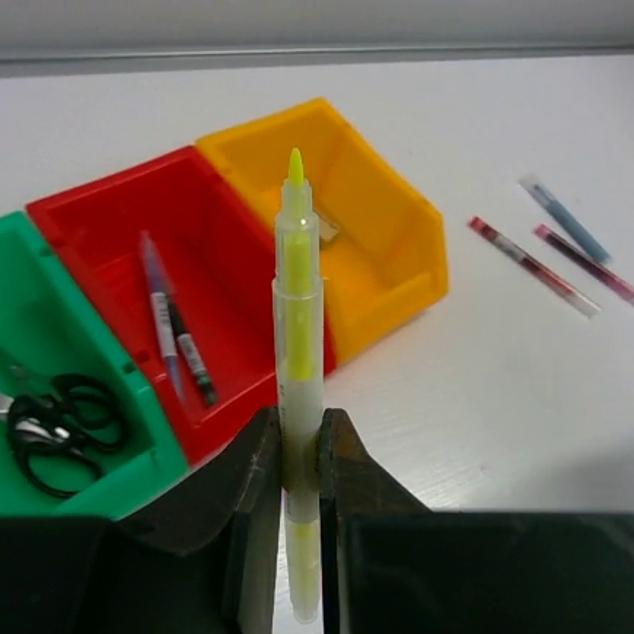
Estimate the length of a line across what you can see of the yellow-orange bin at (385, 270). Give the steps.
Actual span ≈ 18.0 cm
Edges: (274, 114), (409, 318)
Span in the image = √((409 − 274)² + (318 − 114)²) = 245 px
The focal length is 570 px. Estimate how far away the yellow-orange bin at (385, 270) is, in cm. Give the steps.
Distance = focal length × actual span ÷ span in the image = 570 × 18.0 ÷ 245 = 41.9 cm
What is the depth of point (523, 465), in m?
0.419
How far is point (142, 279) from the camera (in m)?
0.403
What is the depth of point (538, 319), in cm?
48.8
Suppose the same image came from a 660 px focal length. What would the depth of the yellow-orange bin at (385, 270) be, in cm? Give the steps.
Distance = focal length × actual span ÷ span in the image = 660 × 18.0 ÷ 245 = 48.5 cm
